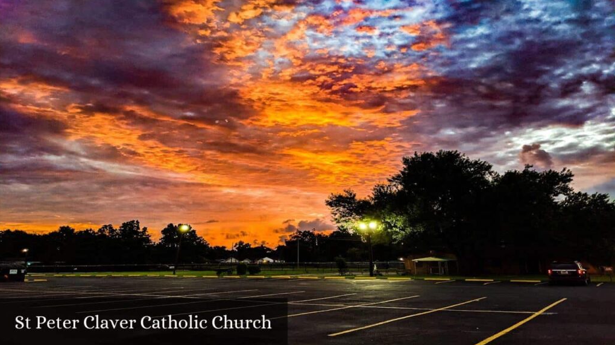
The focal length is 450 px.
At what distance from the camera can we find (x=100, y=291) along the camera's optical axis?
77.2 ft

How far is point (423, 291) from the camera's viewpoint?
22.9 metres

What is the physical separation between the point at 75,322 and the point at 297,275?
35.0m

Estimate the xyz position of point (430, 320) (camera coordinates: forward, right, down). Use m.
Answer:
(12.07, 3.31, 3.98)

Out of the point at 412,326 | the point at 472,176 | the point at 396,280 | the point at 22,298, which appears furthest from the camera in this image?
the point at 472,176

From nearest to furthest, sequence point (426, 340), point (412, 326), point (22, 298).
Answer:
point (426, 340) < point (412, 326) < point (22, 298)

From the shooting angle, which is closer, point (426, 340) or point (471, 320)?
point (426, 340)

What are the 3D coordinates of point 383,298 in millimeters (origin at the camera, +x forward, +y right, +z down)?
(18577, 3124, 5235)

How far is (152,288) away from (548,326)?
21.6m

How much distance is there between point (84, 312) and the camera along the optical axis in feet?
46.3

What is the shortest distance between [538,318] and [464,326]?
2.90 meters

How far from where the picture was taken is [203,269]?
78645mm

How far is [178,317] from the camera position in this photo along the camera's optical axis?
43.0 ft

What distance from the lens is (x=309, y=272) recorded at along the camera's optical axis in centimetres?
5992

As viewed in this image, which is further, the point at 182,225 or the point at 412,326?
the point at 182,225

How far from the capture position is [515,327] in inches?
429

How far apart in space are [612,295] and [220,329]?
17.6m

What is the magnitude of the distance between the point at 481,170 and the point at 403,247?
11.6 m

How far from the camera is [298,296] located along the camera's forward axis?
1998 cm

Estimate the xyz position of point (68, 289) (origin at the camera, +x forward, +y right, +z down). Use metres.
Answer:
(25.60, -13.62, 6.67)

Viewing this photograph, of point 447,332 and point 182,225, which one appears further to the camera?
point 182,225

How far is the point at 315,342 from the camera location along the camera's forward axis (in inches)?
362

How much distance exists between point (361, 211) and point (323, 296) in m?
40.3
